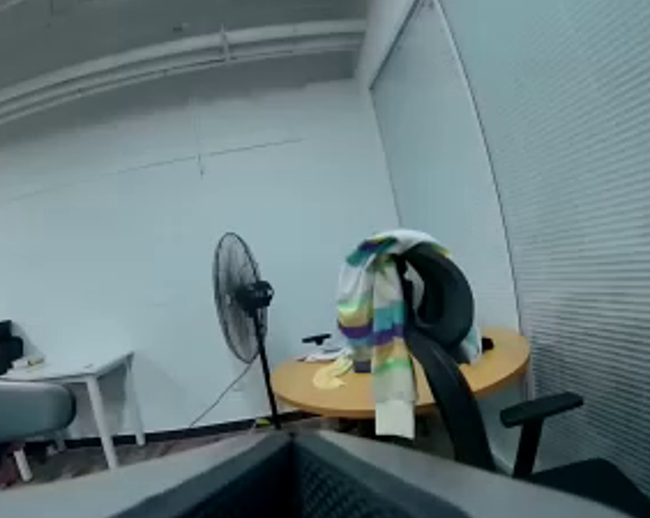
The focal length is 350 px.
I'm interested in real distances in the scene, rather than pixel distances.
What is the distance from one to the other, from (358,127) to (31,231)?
2.75 m

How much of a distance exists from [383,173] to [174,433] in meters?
2.52

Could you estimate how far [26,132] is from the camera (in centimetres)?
226.2

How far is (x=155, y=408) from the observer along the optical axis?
228.2cm

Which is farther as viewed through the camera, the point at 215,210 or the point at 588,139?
the point at 215,210

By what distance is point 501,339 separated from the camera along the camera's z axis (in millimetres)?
1249

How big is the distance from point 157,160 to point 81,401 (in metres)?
1.96

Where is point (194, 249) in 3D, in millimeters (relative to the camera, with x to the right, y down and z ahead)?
(-940, -66, 2406)

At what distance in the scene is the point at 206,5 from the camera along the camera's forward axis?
2.28m

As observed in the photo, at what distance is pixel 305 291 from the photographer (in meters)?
2.49

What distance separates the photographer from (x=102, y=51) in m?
2.14

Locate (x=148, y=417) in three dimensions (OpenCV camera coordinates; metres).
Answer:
(-1.295, 1.190, 2.269)

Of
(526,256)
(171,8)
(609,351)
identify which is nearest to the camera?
(609,351)

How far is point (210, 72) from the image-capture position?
8.284 ft

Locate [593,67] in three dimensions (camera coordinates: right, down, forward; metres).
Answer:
(0.738, -0.515, 0.753)

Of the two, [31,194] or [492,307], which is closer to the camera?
[492,307]

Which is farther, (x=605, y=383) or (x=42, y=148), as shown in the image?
(x=42, y=148)

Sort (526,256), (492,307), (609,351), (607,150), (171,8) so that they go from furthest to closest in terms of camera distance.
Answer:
(171,8) → (492,307) → (526,256) → (609,351) → (607,150)

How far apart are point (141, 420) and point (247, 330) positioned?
122.9cm

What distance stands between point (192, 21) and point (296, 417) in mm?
3096

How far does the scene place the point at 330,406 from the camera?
0.94 metres

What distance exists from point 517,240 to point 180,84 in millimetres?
2623

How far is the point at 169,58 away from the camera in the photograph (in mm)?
2047
